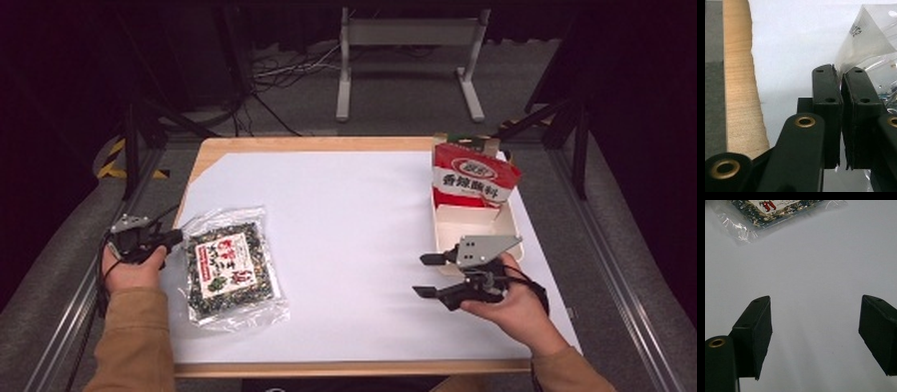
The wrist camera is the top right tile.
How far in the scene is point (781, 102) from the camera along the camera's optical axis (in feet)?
0.433

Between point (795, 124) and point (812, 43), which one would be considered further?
point (812, 43)

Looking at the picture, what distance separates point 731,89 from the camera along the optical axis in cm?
15.8

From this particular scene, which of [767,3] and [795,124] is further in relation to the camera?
[767,3]

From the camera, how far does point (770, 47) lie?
152 millimetres

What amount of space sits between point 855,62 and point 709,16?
1212 mm

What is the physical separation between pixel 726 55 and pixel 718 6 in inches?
46.98

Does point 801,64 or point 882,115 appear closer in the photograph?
point 882,115

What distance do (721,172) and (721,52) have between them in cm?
108.6

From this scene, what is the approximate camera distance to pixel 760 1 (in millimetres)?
178

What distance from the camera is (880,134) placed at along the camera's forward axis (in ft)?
0.249

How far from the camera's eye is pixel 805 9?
17.6 cm

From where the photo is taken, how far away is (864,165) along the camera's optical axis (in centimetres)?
8.9

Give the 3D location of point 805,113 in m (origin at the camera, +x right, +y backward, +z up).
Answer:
(0.002, -0.082, -0.006)

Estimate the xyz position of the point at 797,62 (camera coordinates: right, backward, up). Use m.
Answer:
(-0.002, -0.148, 0.021)

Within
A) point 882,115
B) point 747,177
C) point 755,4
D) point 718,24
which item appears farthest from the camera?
point 718,24

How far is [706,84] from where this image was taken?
98.8cm

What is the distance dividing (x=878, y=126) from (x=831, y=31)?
0.339 ft

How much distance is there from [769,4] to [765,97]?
0.261 feet

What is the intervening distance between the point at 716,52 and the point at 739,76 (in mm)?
988

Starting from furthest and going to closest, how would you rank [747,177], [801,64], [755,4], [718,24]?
[718,24]
[755,4]
[801,64]
[747,177]

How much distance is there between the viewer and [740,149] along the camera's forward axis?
0.136m

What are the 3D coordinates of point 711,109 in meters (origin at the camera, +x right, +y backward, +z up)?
(-0.339, -0.935, -0.050)
